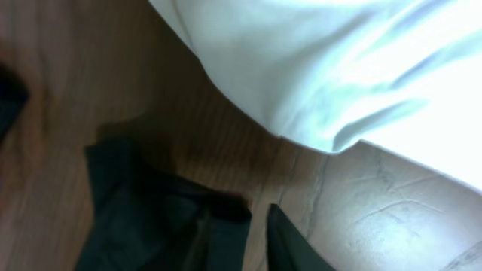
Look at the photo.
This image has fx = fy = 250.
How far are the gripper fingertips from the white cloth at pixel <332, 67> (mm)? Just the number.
74

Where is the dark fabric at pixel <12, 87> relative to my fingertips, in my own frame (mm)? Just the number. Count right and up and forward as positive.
[-143, +35, +78]

